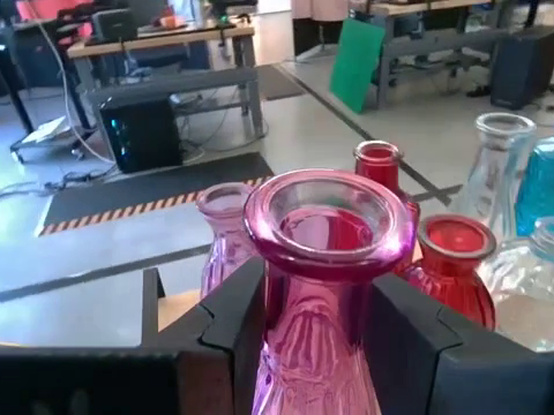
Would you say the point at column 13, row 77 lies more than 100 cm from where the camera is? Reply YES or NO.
YES
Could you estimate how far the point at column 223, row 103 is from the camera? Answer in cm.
324.7 cm.
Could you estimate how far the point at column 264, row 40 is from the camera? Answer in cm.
Maybe 525.8 cm.
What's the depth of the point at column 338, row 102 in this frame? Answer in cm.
Its depth is about 368.2 cm.
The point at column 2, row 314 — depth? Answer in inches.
Somewhere near 65.9 in.
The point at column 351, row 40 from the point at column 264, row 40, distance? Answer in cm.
About 212.4 cm, straight-line.
